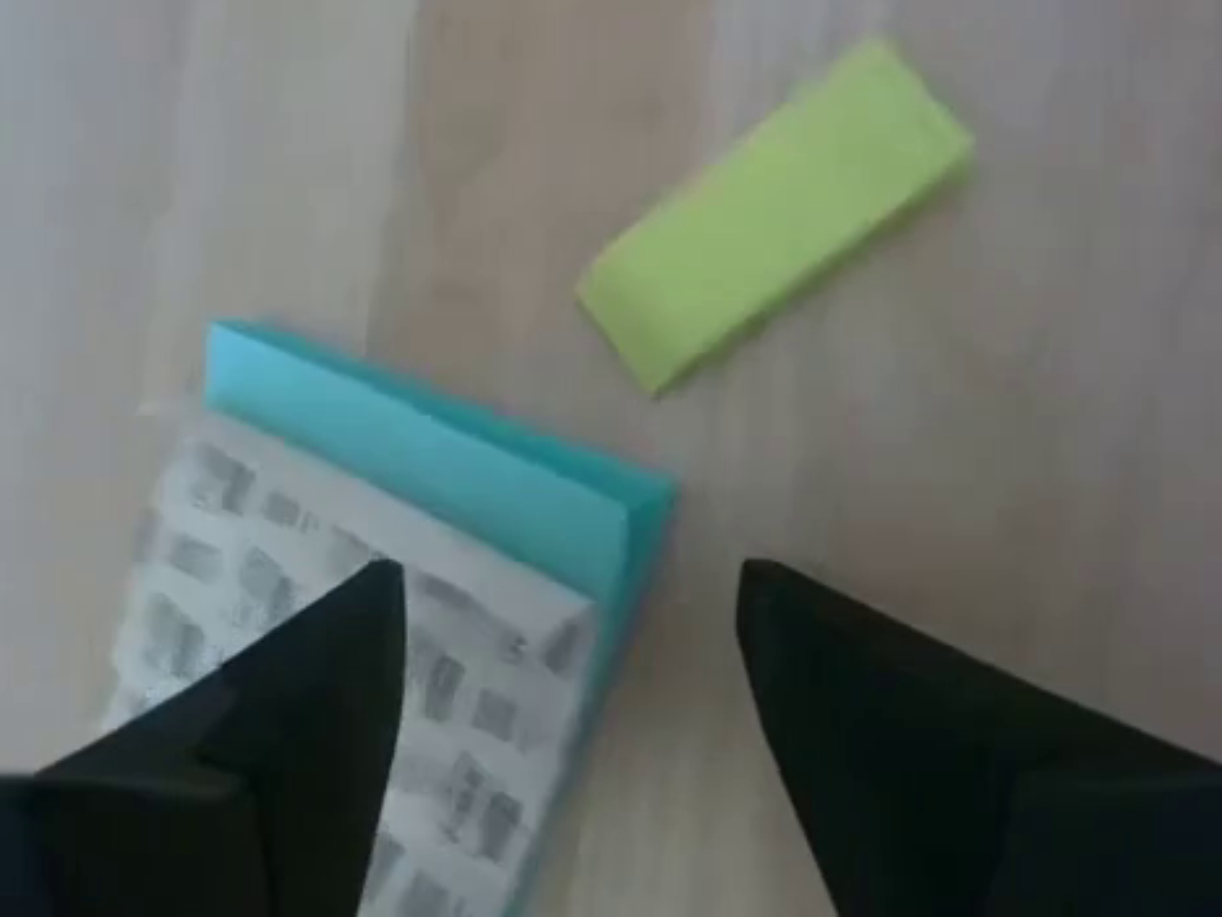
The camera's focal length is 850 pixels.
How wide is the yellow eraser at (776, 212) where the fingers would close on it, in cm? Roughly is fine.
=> 2 centimeters
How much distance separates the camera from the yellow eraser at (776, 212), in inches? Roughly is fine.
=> 4 inches
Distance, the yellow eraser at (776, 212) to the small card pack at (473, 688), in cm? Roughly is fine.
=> 7 centimeters
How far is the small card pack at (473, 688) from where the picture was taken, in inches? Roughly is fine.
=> 4 inches
